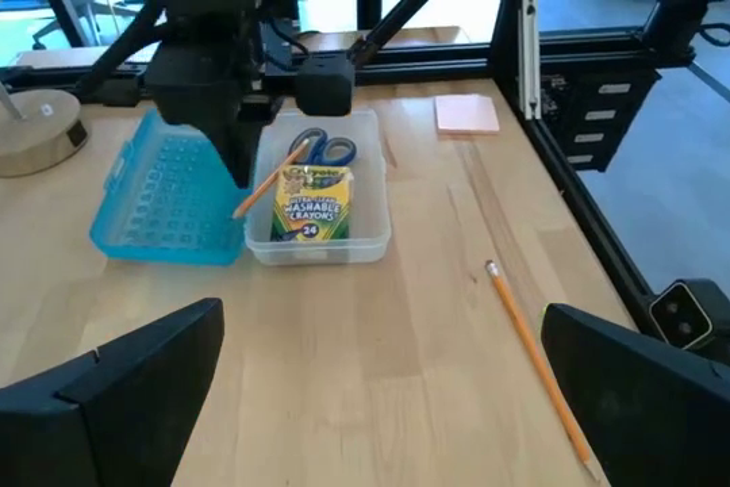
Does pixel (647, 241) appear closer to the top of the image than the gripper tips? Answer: yes
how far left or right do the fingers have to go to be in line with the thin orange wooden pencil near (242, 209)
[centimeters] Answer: left by 11 cm
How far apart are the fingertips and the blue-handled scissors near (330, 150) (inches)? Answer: 17 in
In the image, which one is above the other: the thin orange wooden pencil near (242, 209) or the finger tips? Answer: the thin orange wooden pencil near (242, 209)
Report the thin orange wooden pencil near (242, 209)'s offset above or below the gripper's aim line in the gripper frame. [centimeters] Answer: down by 6 cm
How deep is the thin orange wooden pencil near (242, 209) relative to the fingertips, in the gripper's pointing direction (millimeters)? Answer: 325 mm
